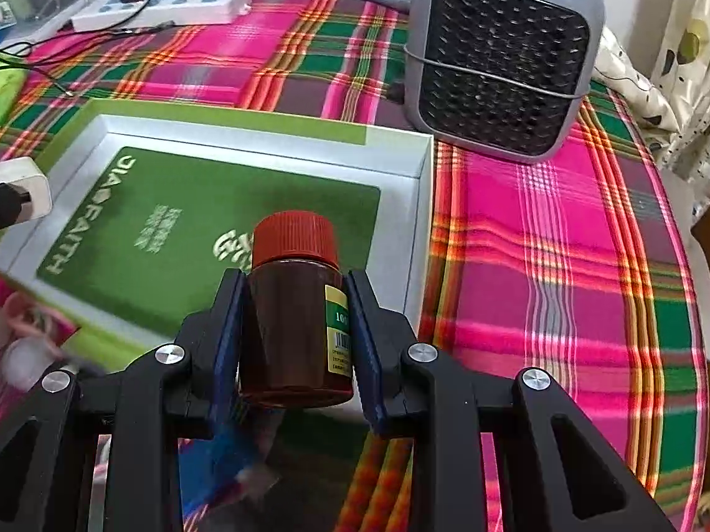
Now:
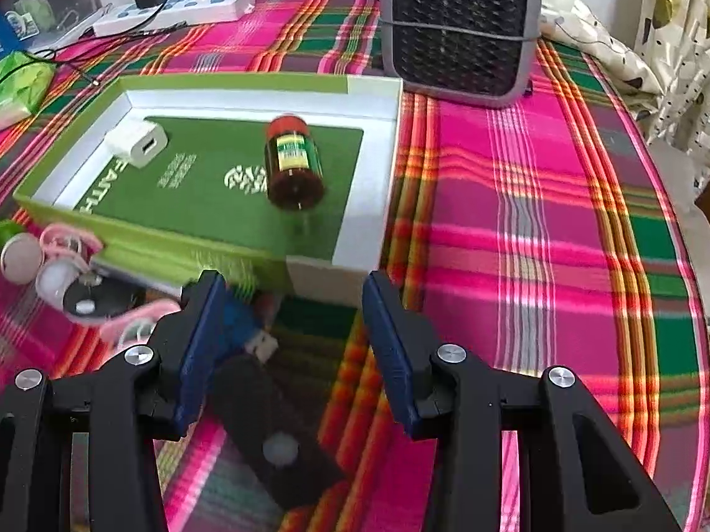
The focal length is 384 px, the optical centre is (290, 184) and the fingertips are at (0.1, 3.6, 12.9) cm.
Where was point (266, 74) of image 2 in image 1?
[268, 110]
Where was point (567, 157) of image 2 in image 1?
[597, 228]
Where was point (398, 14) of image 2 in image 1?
[432, 51]
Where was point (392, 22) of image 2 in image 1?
[423, 59]
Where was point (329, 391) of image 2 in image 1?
[336, 515]
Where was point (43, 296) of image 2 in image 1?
[12, 383]
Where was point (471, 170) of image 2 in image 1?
[501, 250]
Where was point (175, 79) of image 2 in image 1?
[157, 105]
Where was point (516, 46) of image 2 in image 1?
[565, 103]
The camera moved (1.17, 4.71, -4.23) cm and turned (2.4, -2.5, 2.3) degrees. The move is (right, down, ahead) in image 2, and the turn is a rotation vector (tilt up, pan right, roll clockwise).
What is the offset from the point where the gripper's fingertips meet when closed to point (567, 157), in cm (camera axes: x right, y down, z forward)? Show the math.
In image 1: (597, 228)
Lens distortion: too large to triangulate
Depth ≈ 21.8 cm
Right of the camera ≈ 19.4 cm
Down from the camera ≈ -2.0 cm
From the fingertips = (right, down, depth) − fingertips = (19.4, -2.0, 21.8) − (0.1, 3.6, 12.9) = (19.3, -5.6, 8.9) cm
Between the fingers? no
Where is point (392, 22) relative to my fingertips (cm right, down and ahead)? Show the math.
In image 1: (423, 59)
Lens distortion: too large to triangulate
Depth ≈ 24.5 cm
Right of the camera ≈ 7.1 cm
Down from the camera ≈ -11.4 cm
From the fingertips = (right, down, depth) − fingertips = (7.1, -11.4, 24.5) − (0.1, 3.6, 12.9) = (7.0, -15.0, 11.6) cm
Between the fingers? no
